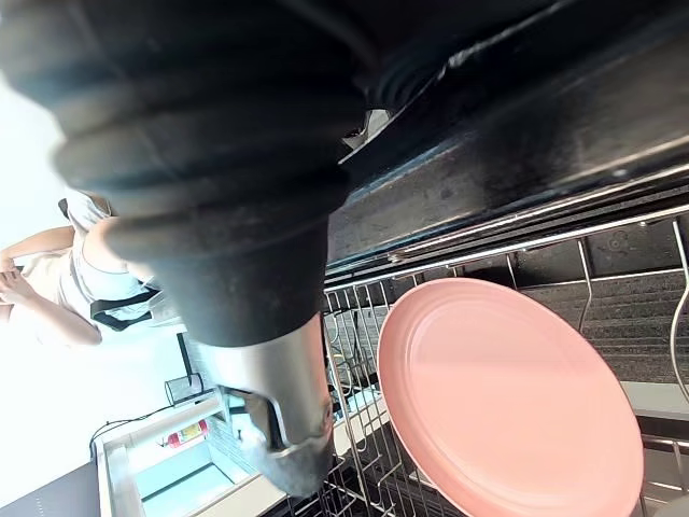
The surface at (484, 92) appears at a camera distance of 6.0cm.
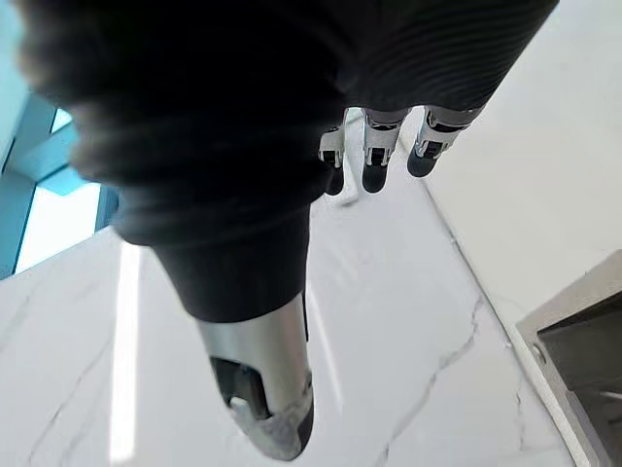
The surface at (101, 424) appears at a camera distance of 67.5cm.
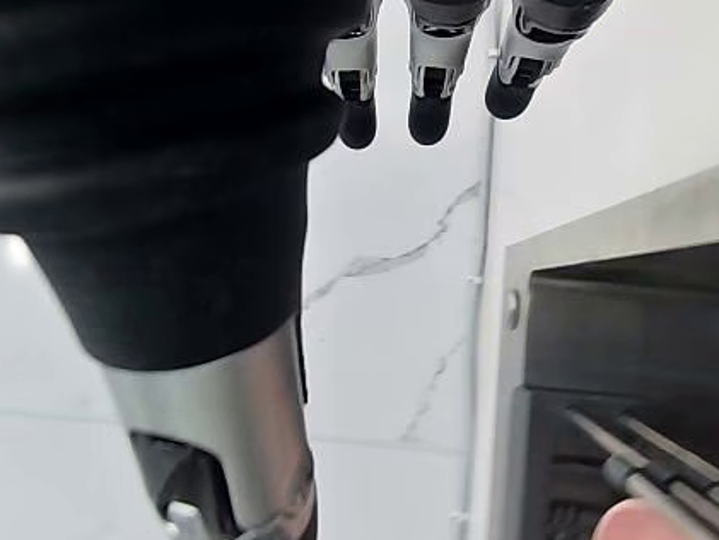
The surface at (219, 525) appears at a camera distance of 6.6cm.
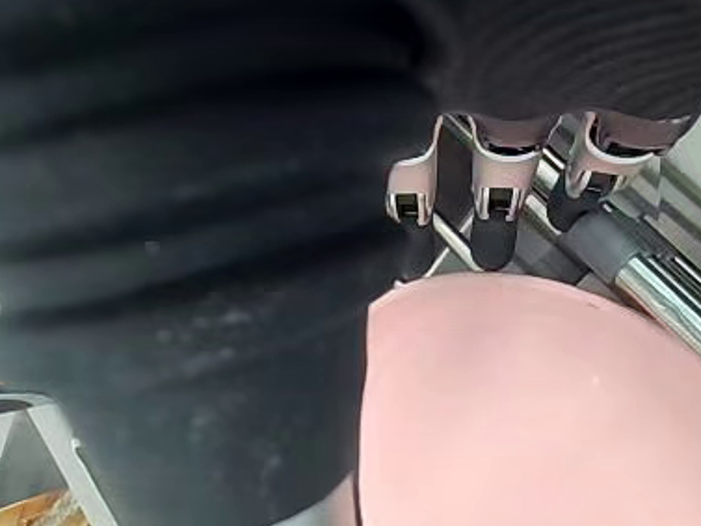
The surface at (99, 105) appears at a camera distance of 4.3cm.
